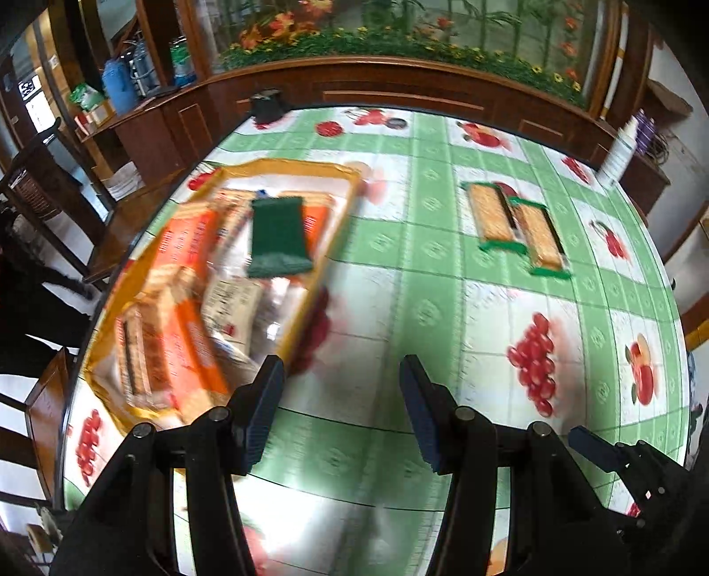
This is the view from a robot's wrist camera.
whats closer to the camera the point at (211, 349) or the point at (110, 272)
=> the point at (211, 349)
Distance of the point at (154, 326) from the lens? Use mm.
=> around 165 millimeters
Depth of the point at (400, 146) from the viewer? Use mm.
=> around 347 millimeters
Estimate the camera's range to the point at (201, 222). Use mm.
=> around 226 millimeters
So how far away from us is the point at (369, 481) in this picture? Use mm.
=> around 154 millimeters
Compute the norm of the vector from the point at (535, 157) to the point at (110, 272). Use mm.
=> around 1131 millimeters
